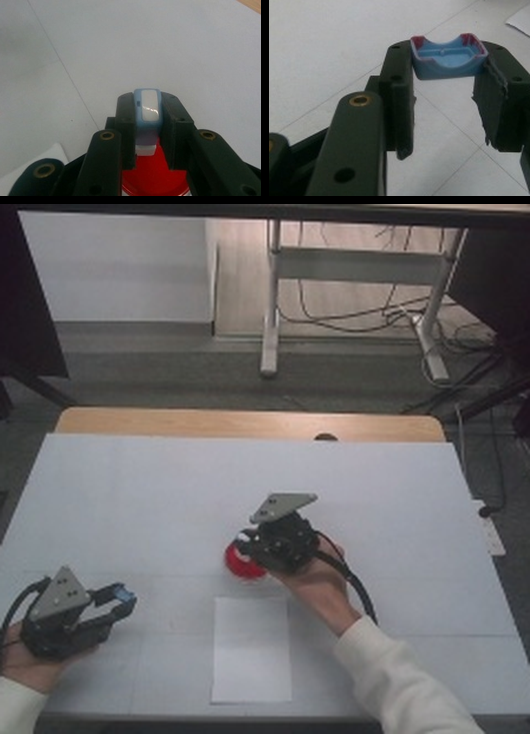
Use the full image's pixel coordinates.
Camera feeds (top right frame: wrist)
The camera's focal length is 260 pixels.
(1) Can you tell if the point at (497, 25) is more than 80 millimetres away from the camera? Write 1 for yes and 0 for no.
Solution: 1
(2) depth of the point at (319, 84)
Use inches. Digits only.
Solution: 7.3
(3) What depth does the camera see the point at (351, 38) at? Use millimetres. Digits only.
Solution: 208
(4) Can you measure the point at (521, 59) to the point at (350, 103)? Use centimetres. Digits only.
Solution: 15.3
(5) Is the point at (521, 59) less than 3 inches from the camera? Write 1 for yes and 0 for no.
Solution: 0
